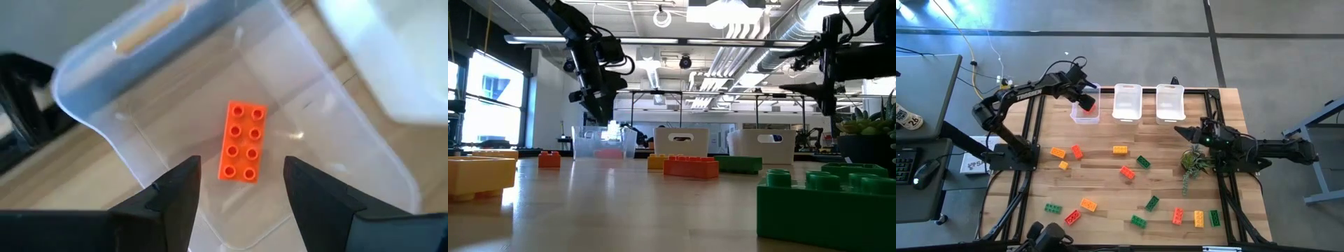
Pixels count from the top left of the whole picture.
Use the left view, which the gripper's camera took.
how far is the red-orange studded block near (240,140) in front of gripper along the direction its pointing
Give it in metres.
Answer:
0.070 m.
